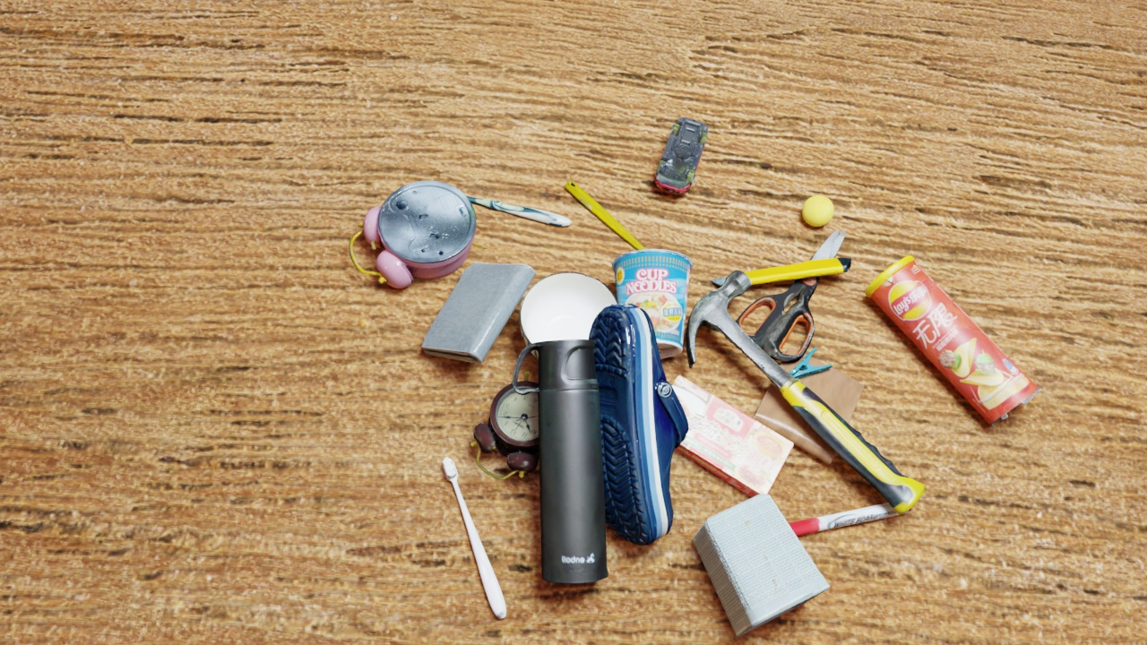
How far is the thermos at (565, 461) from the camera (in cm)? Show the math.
Edge pixels: (550, 341), (576, 584)
Physical span parallel to the image plane ≈ 25.3 cm
Span in the image = sqrt((576 - 550)^2 + (584 - 341)^2) = 244 px
Focal length ≈ 820 px
Depth = focal length * physical span / span in the image = 820 * 25.3 / 244 = 85.0 cm
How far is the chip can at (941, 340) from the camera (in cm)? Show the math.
Edge pixels: (884, 271), (1015, 407)
Physical span parallel to the image plane ≈ 22.7 cm
Span in the image = sqrt((1015 - 884)^2 + (407 - 271)^2) = 189 px
Depth = focal length * physical span / span in the image = 820 * 22.7 / 189 = 98.5 cm
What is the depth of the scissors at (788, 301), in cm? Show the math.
Edge pixels: (740, 323), (845, 232)
Physical span parallel to the image plane ≈ 17.5 cm
Span in the image = sqrt((845 - 740)^2 + (323 - 232)^2) = 139 px
Depth = focal length * physical span / span in the image = 820 * 17.5 / 139 = 103.2 cm
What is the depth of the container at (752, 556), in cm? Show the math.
Edge pixels: (726, 508), (782, 614)
Physical span parallel to the image plane ≈ 12.3 cm
Span in the image = sqrt((782 - 726)^2 + (614 - 508)^2) = 120 px
Depth = focal length * physical span / span in the image = 820 * 12.3 / 120 = 84.0 cm
